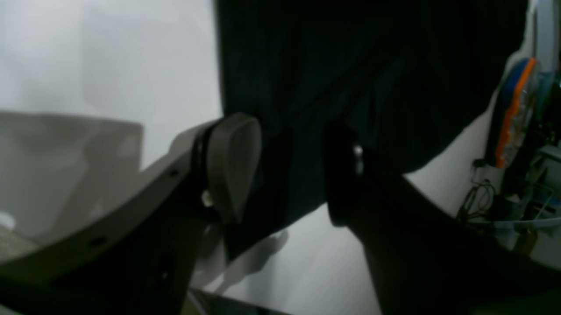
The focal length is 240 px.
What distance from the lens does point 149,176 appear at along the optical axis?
0.110 m

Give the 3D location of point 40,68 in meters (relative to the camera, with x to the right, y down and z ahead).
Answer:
(-0.080, -0.030, 0.078)

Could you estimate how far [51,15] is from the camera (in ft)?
0.248

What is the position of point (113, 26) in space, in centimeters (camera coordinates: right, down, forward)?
(-6.0, -4.7, 8.6)

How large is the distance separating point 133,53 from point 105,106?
0.023 m

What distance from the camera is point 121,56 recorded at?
90 mm

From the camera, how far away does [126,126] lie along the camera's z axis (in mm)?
99

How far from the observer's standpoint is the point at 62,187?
9.3 cm

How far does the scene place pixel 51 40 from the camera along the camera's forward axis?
0.078 m

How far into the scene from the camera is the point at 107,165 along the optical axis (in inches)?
3.92

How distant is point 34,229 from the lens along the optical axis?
92 mm

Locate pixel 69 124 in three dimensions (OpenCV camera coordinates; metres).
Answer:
(-0.078, -0.012, 0.088)

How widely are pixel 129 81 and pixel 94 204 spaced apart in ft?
0.179

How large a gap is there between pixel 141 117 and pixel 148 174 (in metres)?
0.027

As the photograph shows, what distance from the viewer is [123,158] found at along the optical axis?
0.102 metres

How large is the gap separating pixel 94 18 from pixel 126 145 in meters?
0.047

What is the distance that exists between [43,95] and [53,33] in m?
0.021
